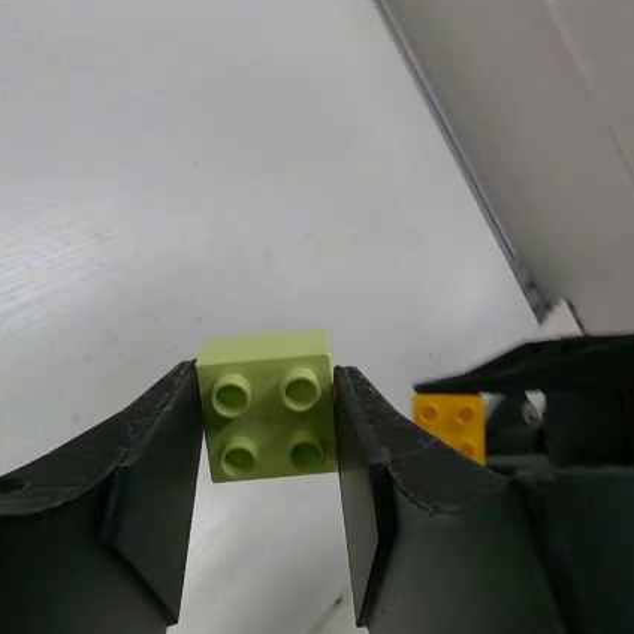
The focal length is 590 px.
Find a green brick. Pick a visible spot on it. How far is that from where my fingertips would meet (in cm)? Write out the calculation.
Where the fingertips would meet: pixel (266, 377), depth ~ 14.9 cm
Green brick: pixel (271, 428), depth ~ 13.8 cm
Forward = object depth - fingertip depth = 13.8 - 14.9 = -1.1 cm
Right of the fingertips ~ 0.1 cm
Down from the fingertips ~ 1.1 cm
Distance = sqrt(forward**2 + right**2 + down**2) = sqrt((-1.1)**2 + 0.1**2 + 1.1**2) = 1.6 cm
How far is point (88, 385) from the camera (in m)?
0.370
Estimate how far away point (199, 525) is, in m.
0.392
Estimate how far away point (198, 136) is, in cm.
47.7
